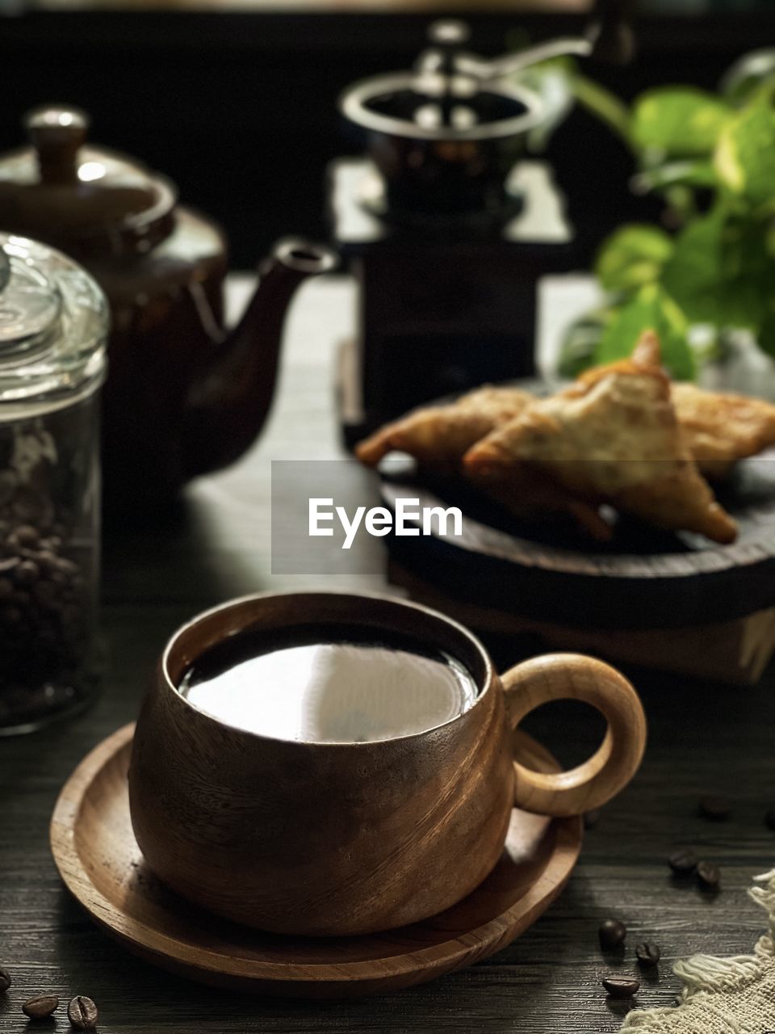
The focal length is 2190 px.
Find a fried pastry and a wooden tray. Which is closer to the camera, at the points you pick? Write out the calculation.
Fried pastry: at (611, 447), depth ~ 72.8 cm
Wooden tray: at (286, 957), depth ~ 58.1 cm
Comparison: 58.1 < 72.8
Closer: wooden tray
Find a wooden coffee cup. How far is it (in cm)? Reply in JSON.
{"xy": [357, 791], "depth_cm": 57.0}
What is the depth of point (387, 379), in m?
0.925
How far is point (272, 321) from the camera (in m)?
0.832
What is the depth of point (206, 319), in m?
0.835
